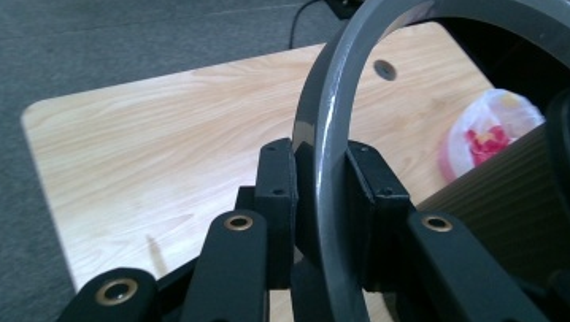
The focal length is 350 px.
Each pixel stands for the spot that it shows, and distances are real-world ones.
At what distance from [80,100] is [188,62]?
34.91 inches

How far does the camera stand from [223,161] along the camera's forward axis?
438 mm

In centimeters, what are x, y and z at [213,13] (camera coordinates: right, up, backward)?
(-29.5, 60.9, -139.9)

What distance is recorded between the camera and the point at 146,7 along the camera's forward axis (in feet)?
4.275

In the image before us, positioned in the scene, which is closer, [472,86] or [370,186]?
[370,186]

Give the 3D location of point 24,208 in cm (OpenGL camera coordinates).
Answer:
(-66.4, -12.1, -87.7)

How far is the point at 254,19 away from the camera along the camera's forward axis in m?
1.463

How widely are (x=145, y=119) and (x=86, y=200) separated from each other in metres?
0.118

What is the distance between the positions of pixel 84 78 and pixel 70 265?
37.13 inches

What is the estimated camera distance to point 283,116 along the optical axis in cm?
50.1

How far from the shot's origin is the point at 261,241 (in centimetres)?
6.6

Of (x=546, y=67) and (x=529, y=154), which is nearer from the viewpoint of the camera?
(x=529, y=154)

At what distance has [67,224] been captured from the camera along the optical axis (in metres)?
0.349

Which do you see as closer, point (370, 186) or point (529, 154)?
point (370, 186)

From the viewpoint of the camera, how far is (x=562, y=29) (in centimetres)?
15.2

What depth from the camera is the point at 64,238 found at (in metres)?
0.343

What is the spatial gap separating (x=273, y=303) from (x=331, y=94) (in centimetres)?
33.8

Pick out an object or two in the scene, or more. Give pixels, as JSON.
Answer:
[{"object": "ring", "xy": [331, 118]}]
